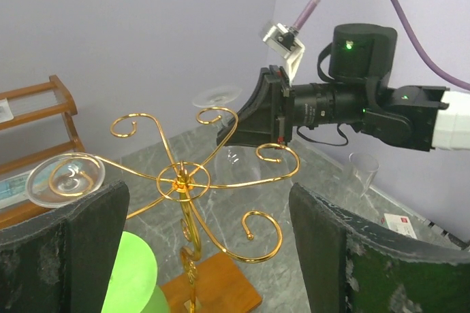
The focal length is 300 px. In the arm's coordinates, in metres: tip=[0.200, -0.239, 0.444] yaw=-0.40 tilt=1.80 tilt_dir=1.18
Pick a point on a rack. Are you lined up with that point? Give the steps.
Rack: pixel (39, 101)
Going straight down, the gripper lands: below the picture
Offset right in the picture ≈ -0.285 m
Offset up in the picture ≈ 0.317 m
Picture right, in the arm's axes = (cos(yaw), sin(yaw)) = (cos(-0.40), sin(-0.40)) = (0.921, -0.389)
Picture up, in the arm's axes = (-sin(yaw), cos(yaw)) = (0.389, 0.921)
Move = offset right · picture right + offset up · picture up = -0.285 · (0.921, -0.389) + 0.317 · (0.389, 0.921) = (-0.139, 0.403) m
New position = tip + move = (0.200, -0.239) + (-0.139, 0.403) = (0.061, 0.164) m
Length of the move = √((-0.139)² + 0.403²) = 0.426 m
Lined up (within 0.02 m)? 0.426 ≥ 0.02, so no
